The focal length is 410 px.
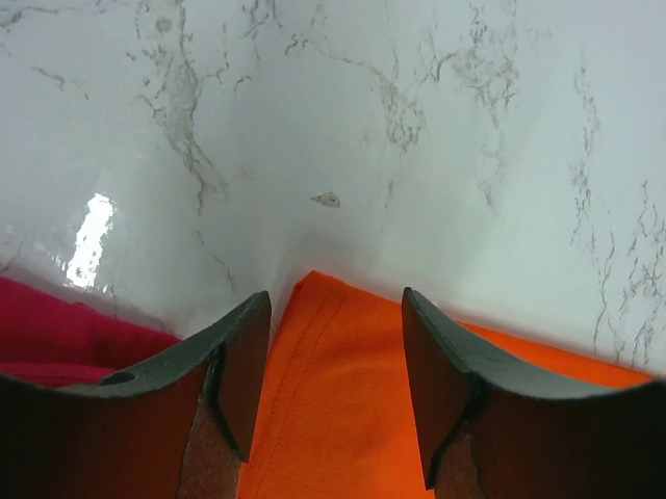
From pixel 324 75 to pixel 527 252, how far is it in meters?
0.126

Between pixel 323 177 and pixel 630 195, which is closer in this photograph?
pixel 323 177

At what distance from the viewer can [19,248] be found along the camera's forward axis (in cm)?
12.6

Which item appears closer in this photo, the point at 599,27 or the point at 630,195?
the point at 599,27

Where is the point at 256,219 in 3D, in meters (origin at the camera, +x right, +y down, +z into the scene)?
(-0.030, -0.011, 0.149)

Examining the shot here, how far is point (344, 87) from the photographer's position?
0.492 feet

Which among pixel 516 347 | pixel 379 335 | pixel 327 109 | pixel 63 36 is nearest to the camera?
pixel 63 36

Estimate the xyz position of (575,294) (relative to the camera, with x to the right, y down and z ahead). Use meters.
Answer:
(0.126, 0.023, 0.216)

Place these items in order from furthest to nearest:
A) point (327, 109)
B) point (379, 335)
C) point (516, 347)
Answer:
point (516, 347) > point (379, 335) > point (327, 109)

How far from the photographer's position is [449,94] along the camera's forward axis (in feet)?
0.541

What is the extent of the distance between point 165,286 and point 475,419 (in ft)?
0.371

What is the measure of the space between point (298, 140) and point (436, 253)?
0.077 metres

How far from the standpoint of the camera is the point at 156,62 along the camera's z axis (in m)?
0.128

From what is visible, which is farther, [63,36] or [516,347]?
[516,347]

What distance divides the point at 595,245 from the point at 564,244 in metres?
0.022

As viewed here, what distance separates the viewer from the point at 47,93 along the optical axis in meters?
0.120

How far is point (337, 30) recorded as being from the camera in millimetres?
145

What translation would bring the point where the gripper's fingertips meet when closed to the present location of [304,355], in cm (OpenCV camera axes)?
(-1.2, 2.3, 1.5)

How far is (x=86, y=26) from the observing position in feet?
0.393

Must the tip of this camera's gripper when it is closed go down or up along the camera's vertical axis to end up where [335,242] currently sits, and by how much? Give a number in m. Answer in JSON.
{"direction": "up", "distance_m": 0.022}

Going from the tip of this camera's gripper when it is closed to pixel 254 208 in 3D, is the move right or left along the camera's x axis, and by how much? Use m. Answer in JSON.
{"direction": "left", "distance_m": 0.029}

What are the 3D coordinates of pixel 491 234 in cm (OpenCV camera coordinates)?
(7.0, -0.8, 18.7)

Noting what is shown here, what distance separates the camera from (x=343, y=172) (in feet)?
0.514

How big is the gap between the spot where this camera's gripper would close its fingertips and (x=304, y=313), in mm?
18

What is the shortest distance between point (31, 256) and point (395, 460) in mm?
171

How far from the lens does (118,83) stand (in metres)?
0.126

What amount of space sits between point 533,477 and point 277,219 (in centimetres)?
11.7
